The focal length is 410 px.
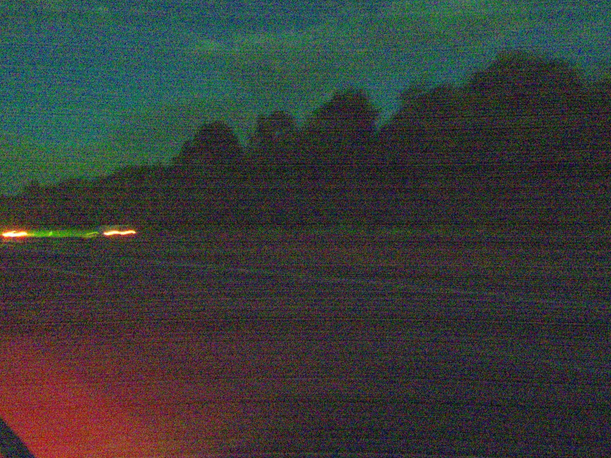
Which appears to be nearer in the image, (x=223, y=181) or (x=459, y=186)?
(x=459, y=186)

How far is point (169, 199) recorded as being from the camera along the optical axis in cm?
5795

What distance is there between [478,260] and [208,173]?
46.9m

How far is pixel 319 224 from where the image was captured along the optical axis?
1648 inches

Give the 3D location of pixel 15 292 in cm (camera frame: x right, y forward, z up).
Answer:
(-706, 1010, -151)

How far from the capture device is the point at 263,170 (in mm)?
44911

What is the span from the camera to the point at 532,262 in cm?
874

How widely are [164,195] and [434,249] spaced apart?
54.6m

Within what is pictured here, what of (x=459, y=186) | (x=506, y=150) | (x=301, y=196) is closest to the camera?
(x=506, y=150)

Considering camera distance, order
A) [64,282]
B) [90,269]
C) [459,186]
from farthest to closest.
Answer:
[459,186]
[90,269]
[64,282]

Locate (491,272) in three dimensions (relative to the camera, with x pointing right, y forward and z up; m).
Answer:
(4.33, 9.30, -0.97)

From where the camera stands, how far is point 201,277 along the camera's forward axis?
12.2 m

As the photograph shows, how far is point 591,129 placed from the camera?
91.1 feet

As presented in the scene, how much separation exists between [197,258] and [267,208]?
29.9m

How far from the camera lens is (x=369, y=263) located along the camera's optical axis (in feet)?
38.1

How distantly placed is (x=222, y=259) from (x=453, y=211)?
22.6m

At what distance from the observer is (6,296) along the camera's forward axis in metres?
9.51

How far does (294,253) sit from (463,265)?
18.9 feet

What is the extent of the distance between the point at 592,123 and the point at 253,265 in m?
25.7

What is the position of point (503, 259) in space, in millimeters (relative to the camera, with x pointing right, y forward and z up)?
(4527, 9147, -671)

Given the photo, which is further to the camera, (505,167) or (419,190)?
(419,190)

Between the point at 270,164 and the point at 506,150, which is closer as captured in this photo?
the point at 506,150

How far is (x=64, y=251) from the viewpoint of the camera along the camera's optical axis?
28062mm
